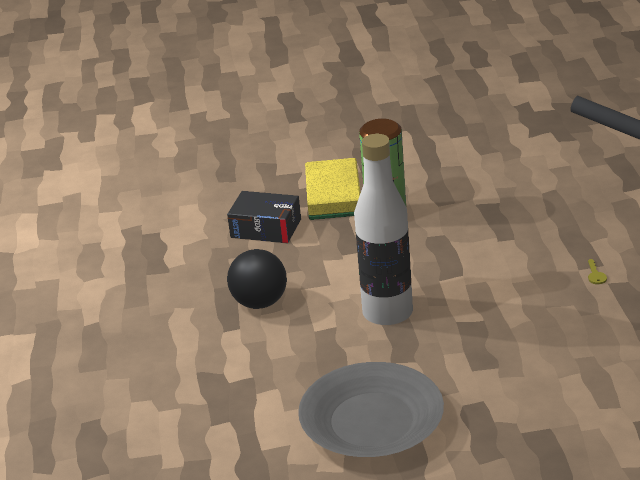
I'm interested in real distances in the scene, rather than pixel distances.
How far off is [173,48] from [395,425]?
3.303 feet

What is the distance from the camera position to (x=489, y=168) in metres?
1.973

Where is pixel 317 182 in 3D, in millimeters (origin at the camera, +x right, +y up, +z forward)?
(-3, 76, 1930)

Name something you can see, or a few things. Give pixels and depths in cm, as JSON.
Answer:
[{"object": "sponge", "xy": [332, 188], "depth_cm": 191.5}, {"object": "bottle", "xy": [382, 239], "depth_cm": 163.6}]

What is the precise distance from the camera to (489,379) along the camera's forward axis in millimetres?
1606

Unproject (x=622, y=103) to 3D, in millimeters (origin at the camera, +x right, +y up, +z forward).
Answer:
(432, 195, 2089)

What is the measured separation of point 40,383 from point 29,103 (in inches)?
27.49

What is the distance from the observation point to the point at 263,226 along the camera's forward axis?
73.14 inches

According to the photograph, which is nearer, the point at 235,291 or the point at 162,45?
the point at 235,291

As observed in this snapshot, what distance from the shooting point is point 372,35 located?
2339 millimetres

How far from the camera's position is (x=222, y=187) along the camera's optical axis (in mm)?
1990

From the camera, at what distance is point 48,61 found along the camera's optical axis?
2360mm

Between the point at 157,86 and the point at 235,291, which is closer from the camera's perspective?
the point at 235,291

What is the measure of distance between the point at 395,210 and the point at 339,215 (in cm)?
27.9

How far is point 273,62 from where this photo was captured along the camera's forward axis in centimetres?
228.9

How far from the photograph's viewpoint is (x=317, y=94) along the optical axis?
218.9 cm

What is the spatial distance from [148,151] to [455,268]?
53.5 centimetres

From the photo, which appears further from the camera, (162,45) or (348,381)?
(162,45)
